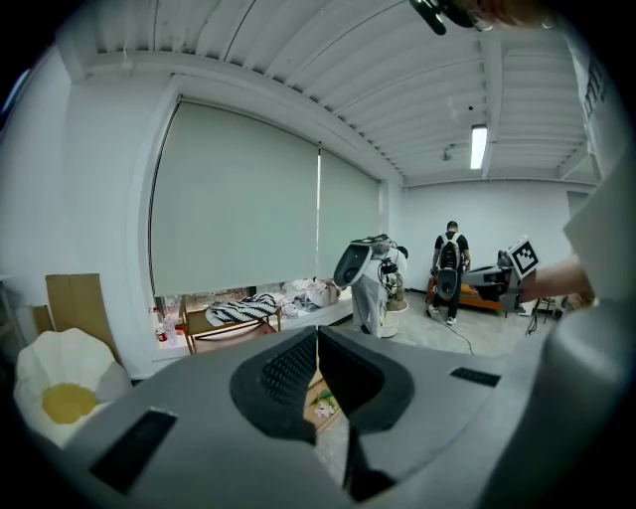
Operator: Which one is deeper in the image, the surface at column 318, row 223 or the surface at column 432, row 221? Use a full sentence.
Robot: Of the surface at column 432, row 221 and the surface at column 318, row 223, the one with the larger depth is the surface at column 432, row 221.
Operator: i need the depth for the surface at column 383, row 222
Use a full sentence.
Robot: The surface at column 383, row 222 is at a depth of 2.94 meters.
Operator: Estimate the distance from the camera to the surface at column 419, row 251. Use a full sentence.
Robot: The surface at column 419, row 251 is at a depth of 3.22 meters.
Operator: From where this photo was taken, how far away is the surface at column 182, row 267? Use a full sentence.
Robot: In camera coordinates, the surface at column 182, row 267 has a depth of 1.00 meters.
